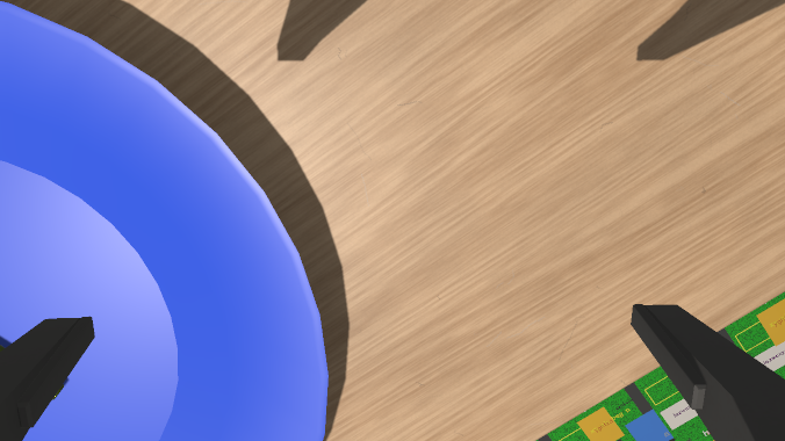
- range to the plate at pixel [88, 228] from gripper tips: 14.5 cm
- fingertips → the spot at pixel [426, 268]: 11.8 cm
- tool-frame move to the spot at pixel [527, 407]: 6.3 cm right, 10.1 cm down, 10.6 cm forward
